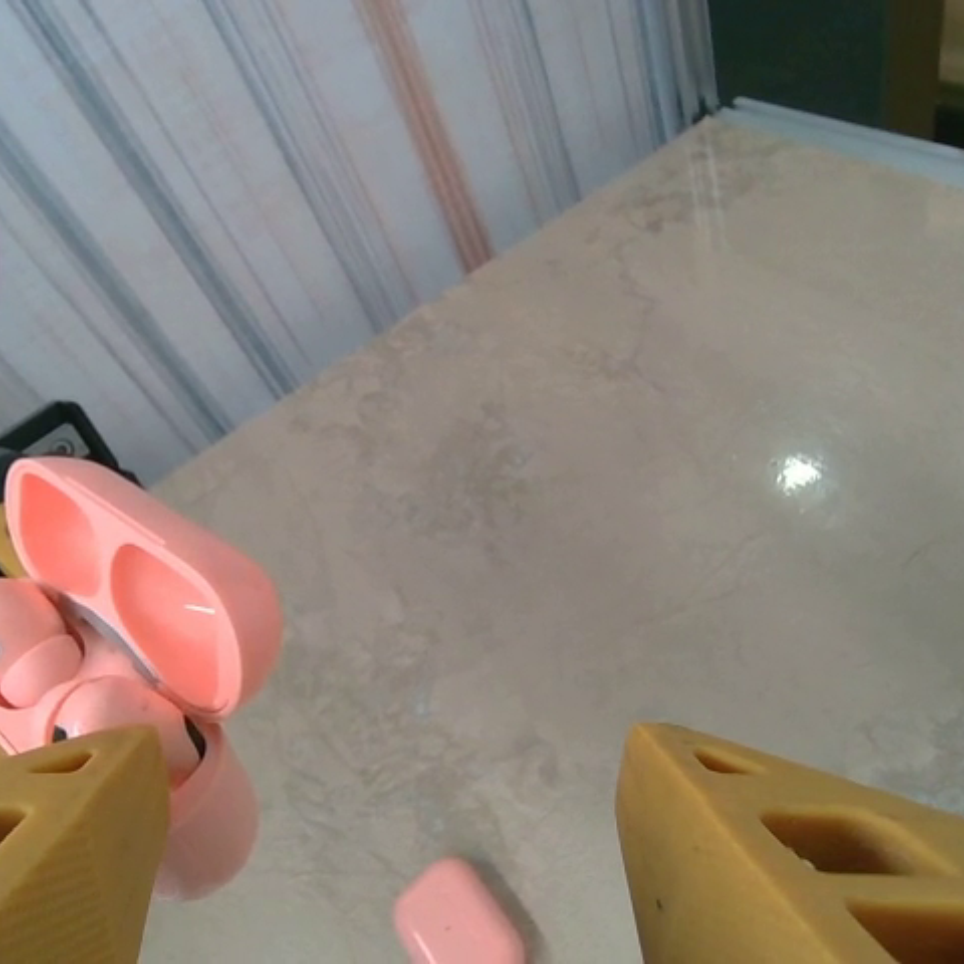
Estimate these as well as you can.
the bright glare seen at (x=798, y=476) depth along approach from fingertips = 32.6cm
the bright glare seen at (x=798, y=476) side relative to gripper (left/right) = right
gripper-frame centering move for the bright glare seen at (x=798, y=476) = right 22.5cm, then down 12.5cm
